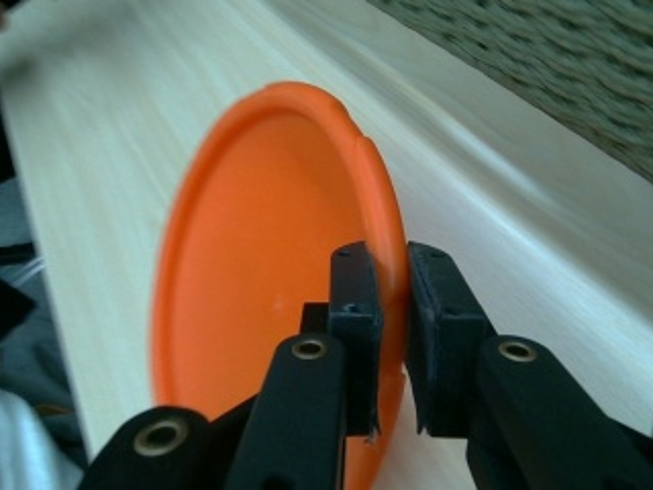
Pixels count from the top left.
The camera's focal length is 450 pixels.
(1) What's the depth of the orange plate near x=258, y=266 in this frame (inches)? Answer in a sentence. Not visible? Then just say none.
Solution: The camera depth at the orange plate near x=258, y=266 is 7.2 inches.
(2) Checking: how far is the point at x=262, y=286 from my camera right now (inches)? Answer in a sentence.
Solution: The point at x=262, y=286 sits 7.1 inches from the camera.
